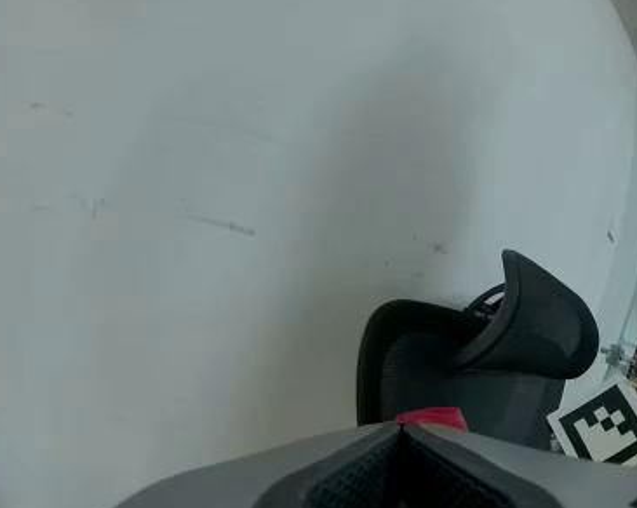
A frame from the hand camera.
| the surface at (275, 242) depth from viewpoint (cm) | 30.7 |
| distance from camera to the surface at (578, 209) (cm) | 47.6 |
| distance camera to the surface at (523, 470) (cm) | 4.3 |
